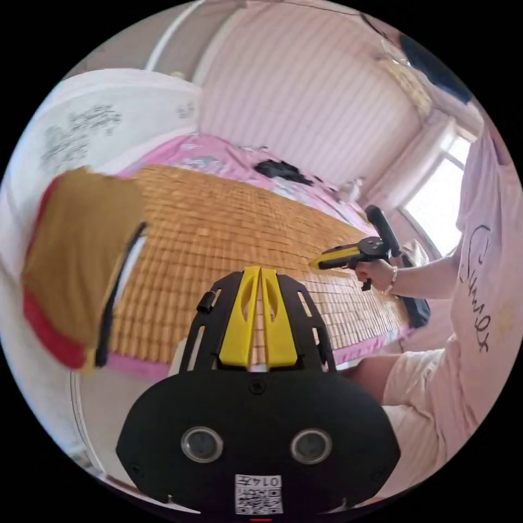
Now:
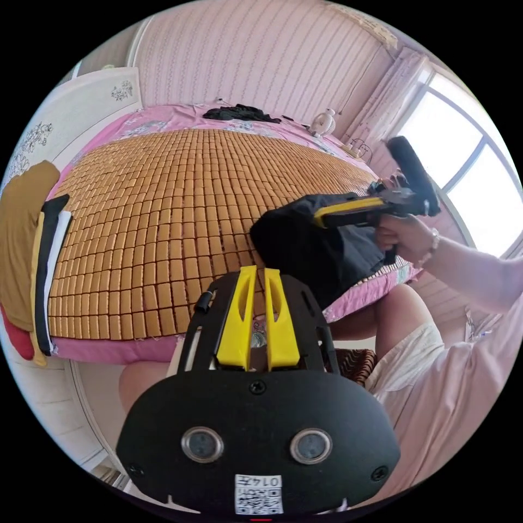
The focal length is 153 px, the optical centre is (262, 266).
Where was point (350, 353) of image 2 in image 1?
hidden
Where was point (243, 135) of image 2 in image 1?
[286, 200]
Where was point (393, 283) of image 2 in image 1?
[382, 343]
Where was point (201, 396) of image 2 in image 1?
on the gripper
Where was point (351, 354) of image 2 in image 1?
hidden
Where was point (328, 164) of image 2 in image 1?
[348, 236]
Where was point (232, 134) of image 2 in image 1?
[278, 198]
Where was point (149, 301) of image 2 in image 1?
hidden
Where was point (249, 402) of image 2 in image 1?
on the gripper
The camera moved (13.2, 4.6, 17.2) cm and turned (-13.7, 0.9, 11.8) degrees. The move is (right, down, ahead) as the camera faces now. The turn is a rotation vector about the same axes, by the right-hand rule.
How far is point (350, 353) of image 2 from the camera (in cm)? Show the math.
In image 1: hidden, so can't triangulate
Depth by eye ≈ 36.1 cm
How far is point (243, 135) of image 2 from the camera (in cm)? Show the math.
In image 1: (286, 200)
Lens distortion: too large to triangulate
Depth by eye ≈ 63.0 cm
